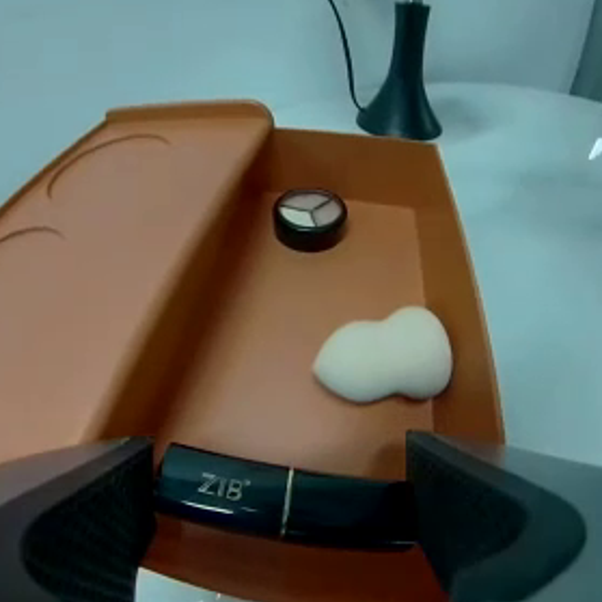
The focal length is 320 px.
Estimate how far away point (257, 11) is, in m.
0.302
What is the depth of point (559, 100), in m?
0.436
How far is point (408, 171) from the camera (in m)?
0.218
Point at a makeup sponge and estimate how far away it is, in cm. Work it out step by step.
Position in the image: (402, 354)
Edge pixels: (379, 322), (385, 395)
Apparent size = sqrt((385 - 379)^2 + (395 - 322)^2) = 73 px
Actual size ≈ 3.3 cm
Depth = focal length * actual size / apparent size = 320 * 3.3 / 73 = 14.5 cm
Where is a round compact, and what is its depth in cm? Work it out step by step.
Position in the image: (311, 216)
Edge pixels: (275, 220), (344, 220)
Apparent size = 344 - 275 = 69 px
Actual size ≈ 4.5 cm
Depth = focal length * actual size / apparent size = 320 * 4.5 / 69 = 20.9 cm
